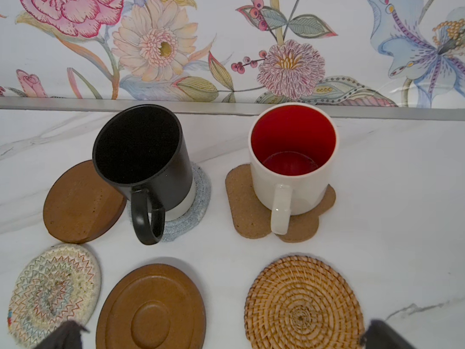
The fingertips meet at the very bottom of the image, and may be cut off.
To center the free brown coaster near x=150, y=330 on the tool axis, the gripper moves 7 cm left and 16 cm down.
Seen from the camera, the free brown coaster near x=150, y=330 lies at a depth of 28 cm.
